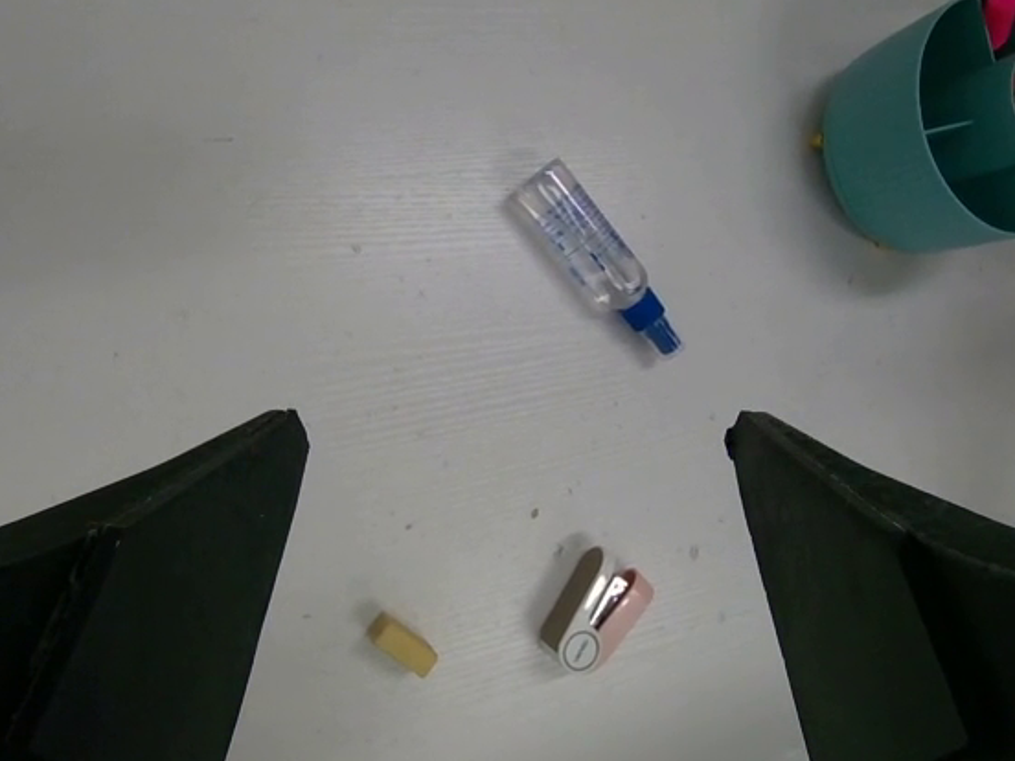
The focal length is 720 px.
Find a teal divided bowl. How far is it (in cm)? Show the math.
Position in the image: (898, 149)
Edge pixels: (912, 24), (986, 241)
Size in the image = sqrt((986 - 912)^2 + (241 - 24)^2) = 229 px
Real size ≈ 13.6 cm
Depth = focal length * real size / size in the image = 720 * 13.6 / 229 = 42.8 cm
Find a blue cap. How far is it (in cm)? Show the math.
Position in the image: (644, 318)
Edge pixels: (636, 302), (674, 352)
Size in the image = sqrt((674 - 636)^2 + (352 - 302)^2) = 63 px
Real size ≈ 3.8 cm
Depth = focal length * real size / size in the image = 720 * 3.8 / 63 = 43.4 cm
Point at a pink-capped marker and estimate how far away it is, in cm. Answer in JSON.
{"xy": [1001, 8], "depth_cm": 42.3}
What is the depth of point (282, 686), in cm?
34.9
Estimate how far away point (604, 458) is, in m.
0.421
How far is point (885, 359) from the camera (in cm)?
50.6
